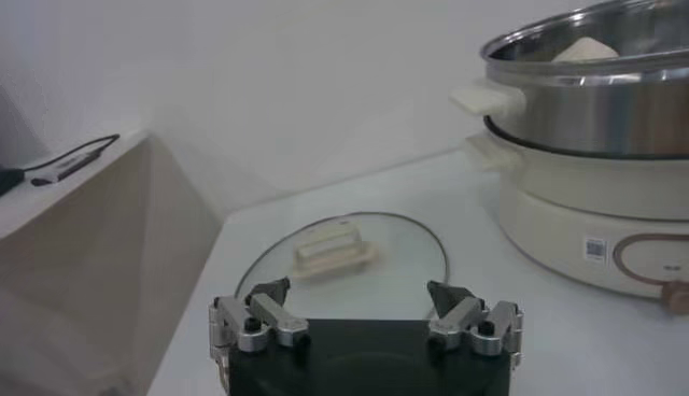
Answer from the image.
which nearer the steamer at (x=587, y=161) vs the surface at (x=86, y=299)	the steamer at (x=587, y=161)
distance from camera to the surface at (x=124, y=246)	75.2 cm
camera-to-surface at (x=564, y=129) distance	28.4 cm
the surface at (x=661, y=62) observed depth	22.5 cm
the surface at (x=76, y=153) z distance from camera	55.1 cm
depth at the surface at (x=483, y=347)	14.2 cm
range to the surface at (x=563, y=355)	30.0 cm
